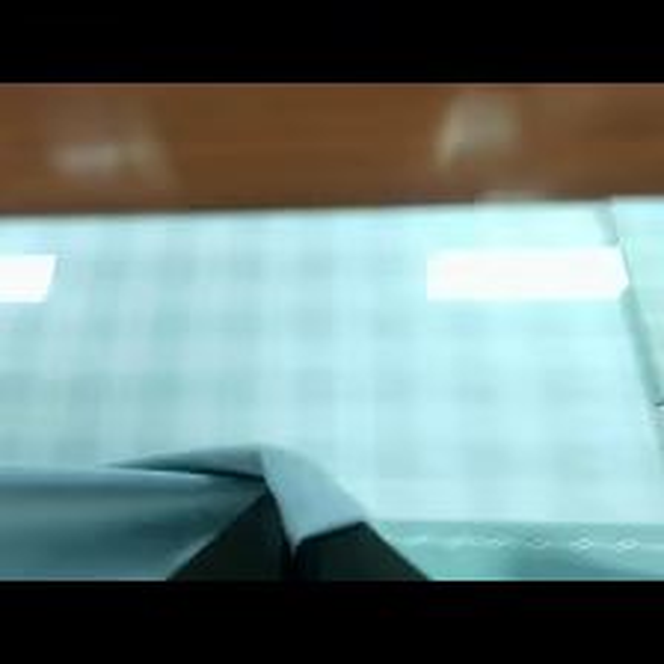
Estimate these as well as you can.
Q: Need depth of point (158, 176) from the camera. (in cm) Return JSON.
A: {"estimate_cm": 82.9}
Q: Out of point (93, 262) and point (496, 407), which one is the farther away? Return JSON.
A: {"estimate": "point (93, 262)"}
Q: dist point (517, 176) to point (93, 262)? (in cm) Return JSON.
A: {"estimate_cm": 49.6}
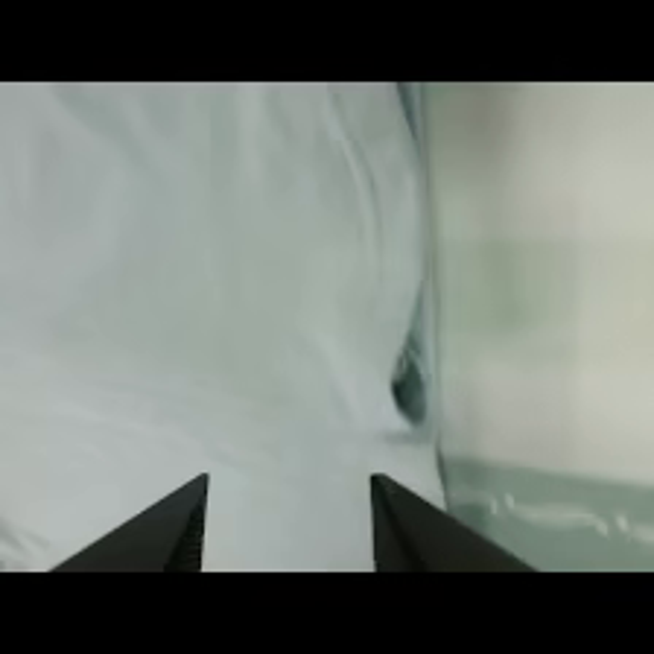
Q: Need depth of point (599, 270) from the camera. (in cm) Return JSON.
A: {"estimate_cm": 18.3}
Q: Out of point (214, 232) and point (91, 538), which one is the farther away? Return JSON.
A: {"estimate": "point (91, 538)"}
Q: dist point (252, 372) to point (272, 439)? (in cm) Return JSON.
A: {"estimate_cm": 3.6}
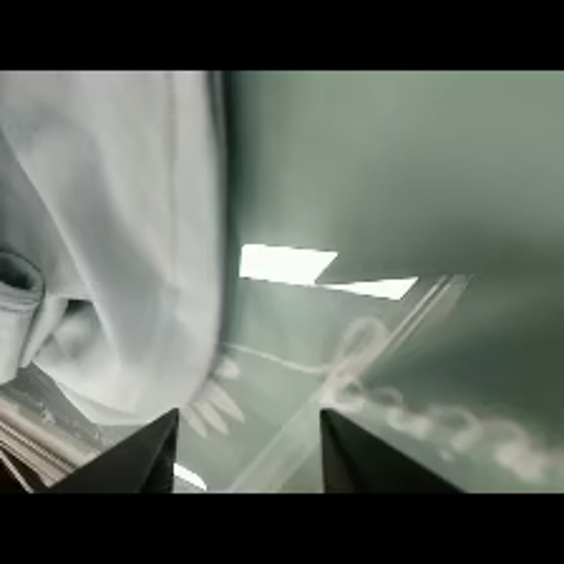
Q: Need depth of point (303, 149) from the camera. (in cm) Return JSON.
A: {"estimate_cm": 13.1}
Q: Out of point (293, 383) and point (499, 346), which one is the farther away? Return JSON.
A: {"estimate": "point (293, 383)"}
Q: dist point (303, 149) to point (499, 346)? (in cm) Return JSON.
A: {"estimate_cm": 6.2}
